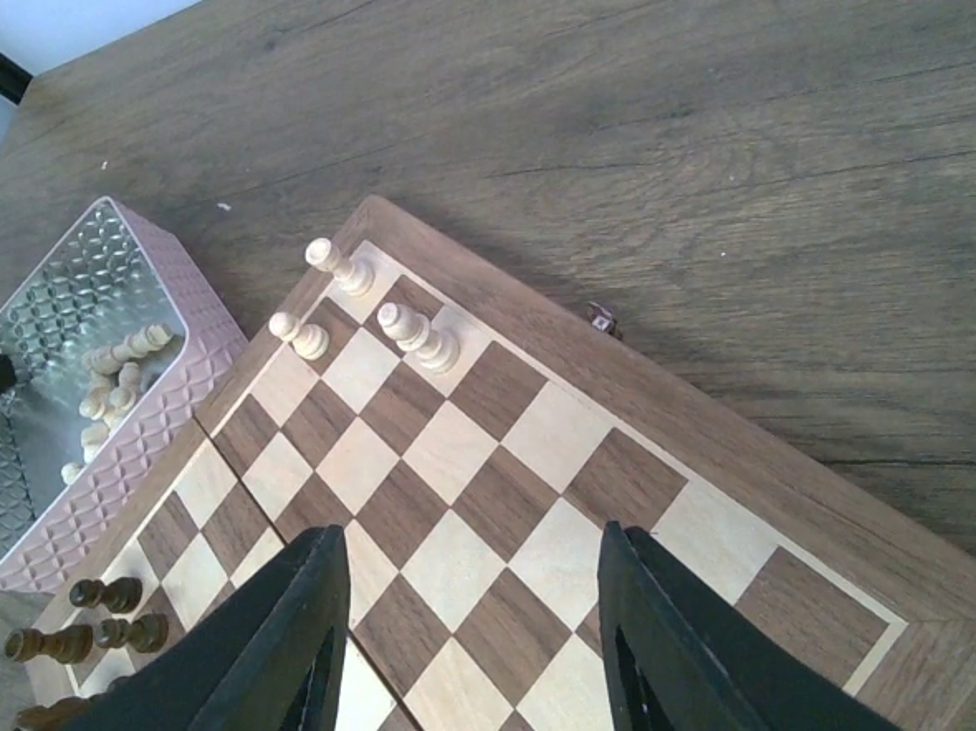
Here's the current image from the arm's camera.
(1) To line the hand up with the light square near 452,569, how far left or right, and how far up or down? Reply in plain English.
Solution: Move the gripper 0.6 centimeters left and 10.0 centimeters down.
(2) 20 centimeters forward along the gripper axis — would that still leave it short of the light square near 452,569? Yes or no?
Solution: No.
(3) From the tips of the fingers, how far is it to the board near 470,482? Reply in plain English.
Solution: The fingertips are 14.4 centimeters from the board near 470,482.
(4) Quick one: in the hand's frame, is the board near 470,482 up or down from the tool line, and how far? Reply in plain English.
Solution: The up/down offset of the board near 470,482 from the tool axis, in the gripper's own frame, is 7.9 centimeters down.
